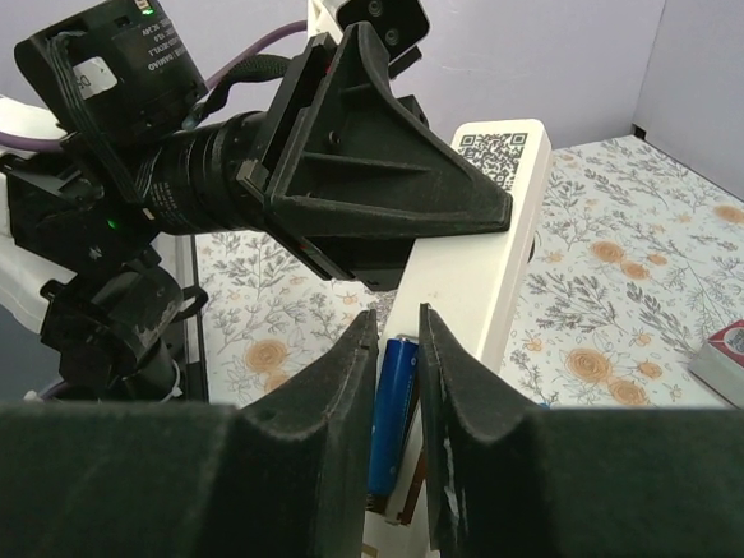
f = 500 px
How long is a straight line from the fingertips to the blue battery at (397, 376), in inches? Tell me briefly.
Looks like 0.7 inches.

